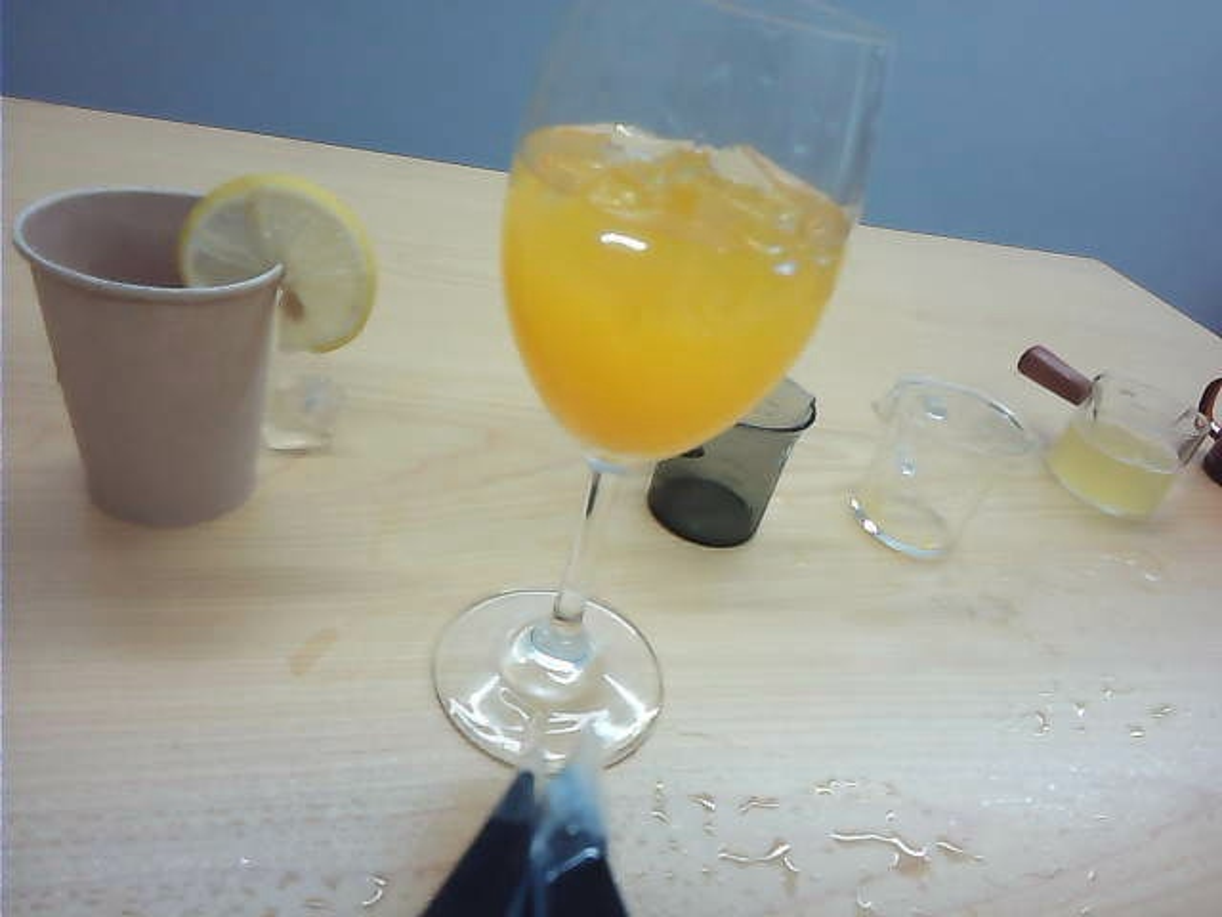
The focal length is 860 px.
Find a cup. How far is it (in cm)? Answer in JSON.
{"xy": [159, 358], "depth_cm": 25.2}
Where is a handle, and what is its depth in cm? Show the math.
Location: (1041, 363)
Endpoints: (1023, 353), (1087, 395)
Span in pixels = √((1087 - 1023)² + (395 - 353)²) = 77 px
Actual span ≈ 4.2 cm
Depth = focal length · actual span / span in pixels = 860 · 4.2 / 77 = 46.9 cm
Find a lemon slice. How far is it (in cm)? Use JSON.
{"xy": [260, 220], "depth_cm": 26.5}
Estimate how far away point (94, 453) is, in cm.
27.7
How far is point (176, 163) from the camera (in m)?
0.552
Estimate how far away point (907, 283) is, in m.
0.697
